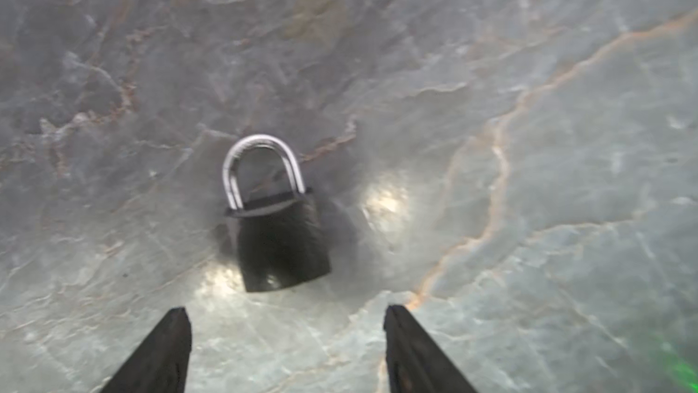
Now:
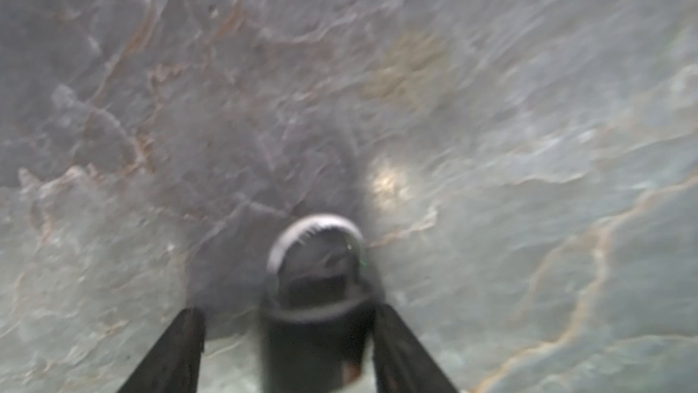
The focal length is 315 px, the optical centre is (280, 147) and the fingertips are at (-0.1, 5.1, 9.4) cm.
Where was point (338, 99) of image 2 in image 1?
[265, 41]
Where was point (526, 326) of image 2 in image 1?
[451, 223]
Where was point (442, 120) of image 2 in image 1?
[345, 50]
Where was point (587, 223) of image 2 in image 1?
[481, 124]
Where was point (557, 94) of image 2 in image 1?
[430, 20]
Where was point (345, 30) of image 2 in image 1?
out of view
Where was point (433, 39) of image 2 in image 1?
out of view
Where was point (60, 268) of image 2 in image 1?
[71, 198]
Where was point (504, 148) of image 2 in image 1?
[397, 67]
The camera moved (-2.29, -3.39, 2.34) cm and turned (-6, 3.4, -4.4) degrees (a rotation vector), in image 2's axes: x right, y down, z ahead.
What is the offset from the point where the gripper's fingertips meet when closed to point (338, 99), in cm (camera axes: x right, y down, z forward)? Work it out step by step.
In image 1: (265, 41)
Lens distortion: small
Without the rotation = (265, 41) rotated by (6, -3.4, 4.4) degrees = (255, 1)
Shift in y = 1 - 99 = -98 px
Pixels from centre = 1 - 147 = -146 px
Depth = (focal length * move down - pixels from centre * move ahead) / shift = (315 * (-3.39) - (-146) * 2.34) / (-98) = (-1067.85 - (-341.64)) / (-98) = -726.21 / (-98) = 7.4 cm
Right of the camera = (x - centre x) * depth / focal length = (338 - 280) * 7.4 / 315 = 1.4 cm
Down from the camera = (y - centre y) * depth / focal length = (99 - 147) * 7.4 / 315 = -1.1 cm
From the fingertips = (right, down, depth) - fingertips = (1.4, -1.1, 7.4) - (-0.1, 5.1, 9.4) = (1.5, -6.2, -2.0) cm
Is that point where the fingertips would close? no
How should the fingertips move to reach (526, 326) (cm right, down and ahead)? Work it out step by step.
In image 1: (451, 223)
Lens distortion: small
Without the rotation = (451, 223) rotated by (6, -3.4, 4.4) degrees = (420, 199)
Shift in y = 199 - 326 = -127 px
Pixels from centre = 199 - 147 = 52 px
Depth = (focal length * move down - pixels from centre * move ahead) / shift = (315 * (-3.39) - 52 * 2.34) / (-127) = (-1067.85 - 121.68) / (-127) = -1189.53 / (-127) = 9.4 cm
Right of the camera: about 7.3 cm
Down from the camera: about 5.0 cm
From the fingertips = (right, down, depth) - fingertips = (7.3, 5.0, 9.4) - (-0.1, 5.1, 9.4) = (7.4, -0.1, 0.0) cm
Is that point where the fingertips would close? no
